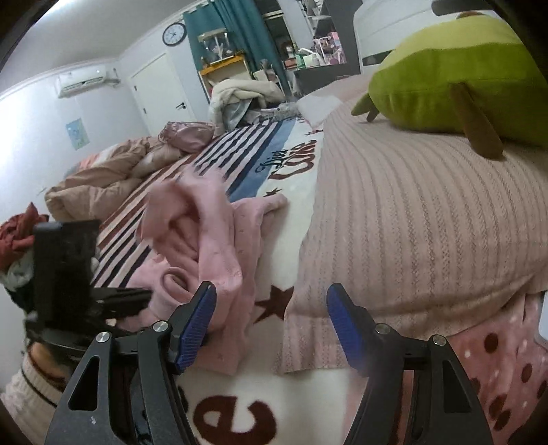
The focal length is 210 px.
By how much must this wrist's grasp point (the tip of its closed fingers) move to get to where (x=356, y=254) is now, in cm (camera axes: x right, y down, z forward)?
(6.0, -2.1, 1.1)

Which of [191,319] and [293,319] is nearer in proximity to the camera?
[191,319]

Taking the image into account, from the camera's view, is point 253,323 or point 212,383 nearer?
point 212,383

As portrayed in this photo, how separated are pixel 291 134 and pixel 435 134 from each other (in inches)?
24.21

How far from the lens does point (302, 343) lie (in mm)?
144

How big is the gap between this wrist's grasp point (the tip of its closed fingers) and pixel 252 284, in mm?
94

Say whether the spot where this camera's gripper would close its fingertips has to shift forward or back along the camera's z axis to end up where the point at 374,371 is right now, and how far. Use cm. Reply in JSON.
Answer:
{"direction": "back", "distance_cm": 7.7}

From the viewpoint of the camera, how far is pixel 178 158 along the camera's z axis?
1.02m

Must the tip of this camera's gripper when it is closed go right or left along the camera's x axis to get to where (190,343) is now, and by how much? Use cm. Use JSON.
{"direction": "left", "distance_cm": 3.4}

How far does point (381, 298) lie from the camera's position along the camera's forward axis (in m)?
0.12

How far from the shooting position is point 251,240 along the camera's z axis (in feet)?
0.82

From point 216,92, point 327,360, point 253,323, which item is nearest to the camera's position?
point 327,360

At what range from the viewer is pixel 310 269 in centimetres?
16.9

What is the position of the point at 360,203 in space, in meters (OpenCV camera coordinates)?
(0.075, -0.024, 0.162)

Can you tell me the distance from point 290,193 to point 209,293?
290 millimetres

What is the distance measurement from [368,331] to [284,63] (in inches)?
120.67

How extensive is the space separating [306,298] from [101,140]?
132.58 inches

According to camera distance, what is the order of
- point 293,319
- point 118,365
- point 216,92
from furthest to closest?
point 216,92 > point 293,319 > point 118,365

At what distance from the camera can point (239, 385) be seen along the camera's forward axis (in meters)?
0.14

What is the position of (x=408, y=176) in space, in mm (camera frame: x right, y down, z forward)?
(117, -47, 145)

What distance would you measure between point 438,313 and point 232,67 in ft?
10.01

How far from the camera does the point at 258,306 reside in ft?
0.68

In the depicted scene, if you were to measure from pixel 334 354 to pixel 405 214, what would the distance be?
0.12 metres

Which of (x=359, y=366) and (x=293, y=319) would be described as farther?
(x=293, y=319)

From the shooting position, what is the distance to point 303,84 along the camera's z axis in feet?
3.63

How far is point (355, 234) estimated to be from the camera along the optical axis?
0.485 feet

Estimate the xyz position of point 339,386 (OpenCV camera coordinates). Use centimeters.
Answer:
(5.1, 11.1, 11.6)
